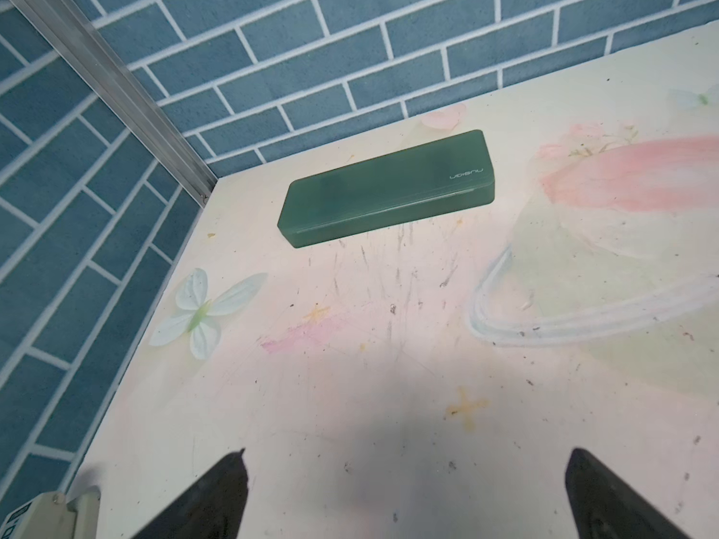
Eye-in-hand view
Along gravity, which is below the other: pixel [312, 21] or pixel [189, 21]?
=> pixel [312, 21]
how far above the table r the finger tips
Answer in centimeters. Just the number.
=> 9.3
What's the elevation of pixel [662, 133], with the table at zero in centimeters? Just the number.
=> 0.0
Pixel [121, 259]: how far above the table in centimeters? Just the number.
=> 2.2
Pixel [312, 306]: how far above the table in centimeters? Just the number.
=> 0.0
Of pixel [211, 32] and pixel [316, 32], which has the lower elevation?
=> pixel [316, 32]
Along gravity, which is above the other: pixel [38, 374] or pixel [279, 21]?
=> pixel [279, 21]
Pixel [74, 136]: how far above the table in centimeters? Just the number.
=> 11.9
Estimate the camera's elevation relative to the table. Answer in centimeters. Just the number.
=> 19.4
